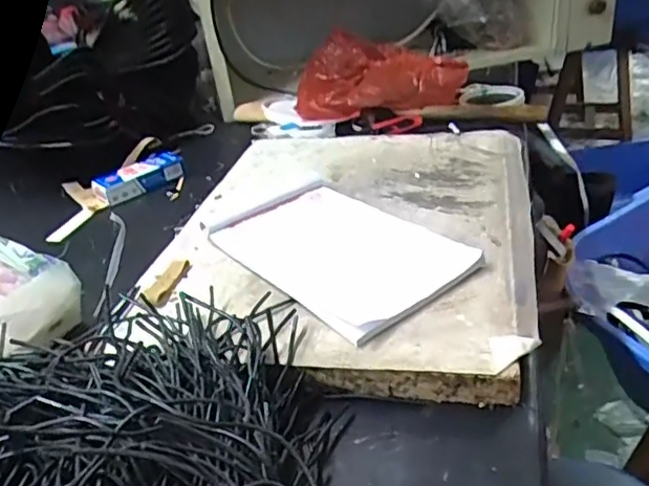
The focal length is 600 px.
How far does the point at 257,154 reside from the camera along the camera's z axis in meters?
0.73

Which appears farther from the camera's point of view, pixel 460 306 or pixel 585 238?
pixel 585 238

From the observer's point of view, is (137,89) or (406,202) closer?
(406,202)

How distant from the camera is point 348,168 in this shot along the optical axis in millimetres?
651

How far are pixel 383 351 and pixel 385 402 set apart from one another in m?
0.03

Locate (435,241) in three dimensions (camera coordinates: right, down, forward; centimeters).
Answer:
(9.0, -0.1, 48.4)

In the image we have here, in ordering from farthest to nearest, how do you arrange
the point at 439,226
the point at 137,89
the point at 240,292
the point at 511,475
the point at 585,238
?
the point at 137,89 > the point at 585,238 > the point at 439,226 > the point at 240,292 > the point at 511,475

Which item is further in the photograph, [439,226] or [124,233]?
[124,233]

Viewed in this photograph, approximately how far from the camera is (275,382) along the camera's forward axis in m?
0.38

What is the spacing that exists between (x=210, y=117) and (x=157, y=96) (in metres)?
0.10

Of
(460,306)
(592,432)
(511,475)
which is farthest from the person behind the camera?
(592,432)

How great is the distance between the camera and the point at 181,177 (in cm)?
74.0

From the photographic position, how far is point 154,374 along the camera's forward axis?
359mm

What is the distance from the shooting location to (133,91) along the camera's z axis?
0.87 metres

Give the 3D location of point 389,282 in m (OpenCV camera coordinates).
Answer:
(0.058, 0.035, 0.535)

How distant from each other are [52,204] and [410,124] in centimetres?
45.0

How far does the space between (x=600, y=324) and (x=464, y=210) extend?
172 millimetres

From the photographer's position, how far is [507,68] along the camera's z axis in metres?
1.03

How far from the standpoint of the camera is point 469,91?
0.89 meters

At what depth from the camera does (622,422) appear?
3.778 feet

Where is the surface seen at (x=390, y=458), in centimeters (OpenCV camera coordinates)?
(3.8, 12.2, 34.0)

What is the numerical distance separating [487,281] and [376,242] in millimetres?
130

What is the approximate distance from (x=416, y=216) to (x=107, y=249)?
0.32 m
